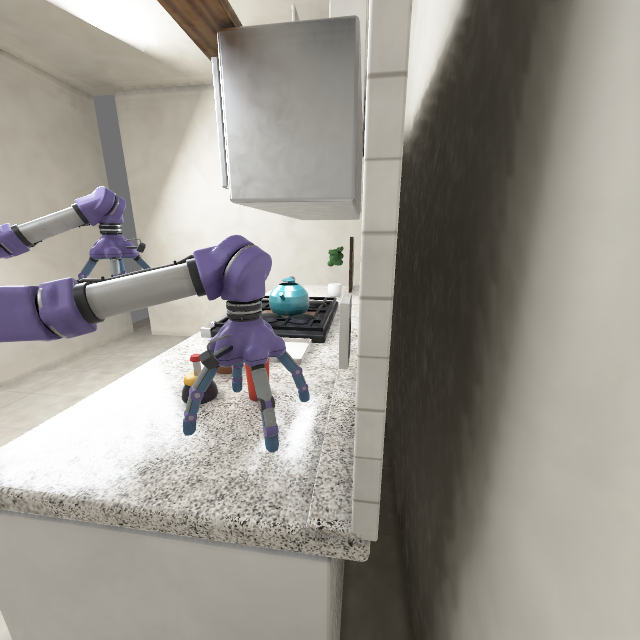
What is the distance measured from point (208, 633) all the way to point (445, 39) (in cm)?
157.7

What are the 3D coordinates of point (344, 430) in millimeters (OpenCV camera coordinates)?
(56, 254, 696)

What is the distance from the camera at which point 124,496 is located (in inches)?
21.20

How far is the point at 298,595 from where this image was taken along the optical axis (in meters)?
0.510

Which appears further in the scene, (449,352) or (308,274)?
(308,274)

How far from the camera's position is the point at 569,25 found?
0.336 m

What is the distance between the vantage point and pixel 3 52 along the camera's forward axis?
272.5 centimetres

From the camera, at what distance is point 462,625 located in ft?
1.930

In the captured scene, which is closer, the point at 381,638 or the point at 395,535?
the point at 381,638

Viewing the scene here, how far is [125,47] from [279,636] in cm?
403.3

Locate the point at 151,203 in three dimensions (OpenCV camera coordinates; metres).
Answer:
(-2.108, -1.458, 3.784)

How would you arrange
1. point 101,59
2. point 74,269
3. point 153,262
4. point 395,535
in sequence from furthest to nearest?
point 153,262 > point 74,269 > point 101,59 > point 395,535

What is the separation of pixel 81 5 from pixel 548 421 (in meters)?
3.627

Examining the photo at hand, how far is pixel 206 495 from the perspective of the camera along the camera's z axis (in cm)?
54.0

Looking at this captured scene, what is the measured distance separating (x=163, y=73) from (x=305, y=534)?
165.99 inches

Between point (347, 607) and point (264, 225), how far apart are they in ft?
11.321

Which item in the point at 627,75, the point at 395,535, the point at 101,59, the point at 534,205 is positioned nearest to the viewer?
the point at 627,75

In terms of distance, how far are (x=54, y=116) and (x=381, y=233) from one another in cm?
453.1

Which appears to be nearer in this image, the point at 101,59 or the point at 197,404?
the point at 197,404

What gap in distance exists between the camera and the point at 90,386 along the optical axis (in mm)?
2811

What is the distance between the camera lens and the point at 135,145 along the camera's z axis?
3.623m

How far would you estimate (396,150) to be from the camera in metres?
0.315

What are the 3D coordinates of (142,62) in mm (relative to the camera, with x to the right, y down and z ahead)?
(-1713, -2485, 2918)
